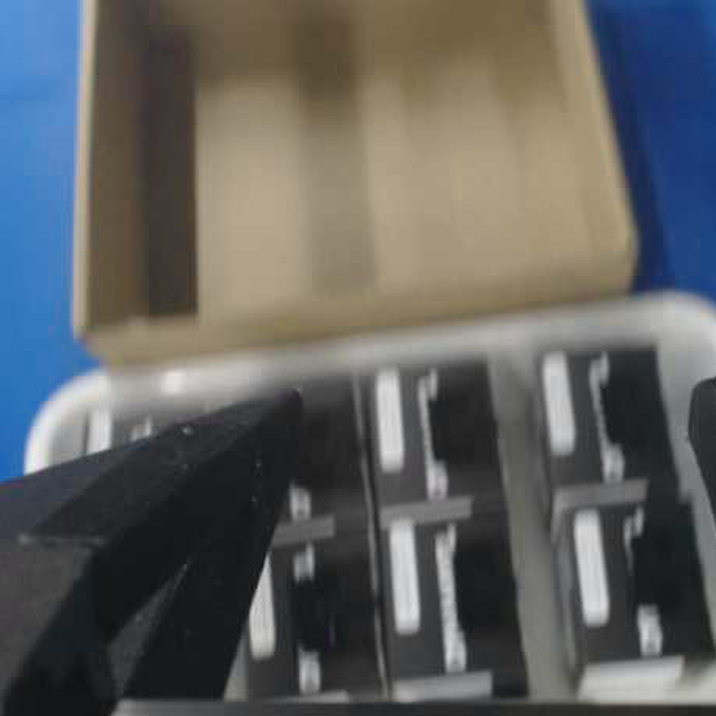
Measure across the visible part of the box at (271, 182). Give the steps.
Physical size ≈ 22.3 cm
Edge pixels: (77, 182), (622, 182)
Size in pixels = 622 - 77 = 545 px
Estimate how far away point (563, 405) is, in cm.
38.5
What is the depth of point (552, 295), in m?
0.415
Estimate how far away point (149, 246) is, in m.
0.483
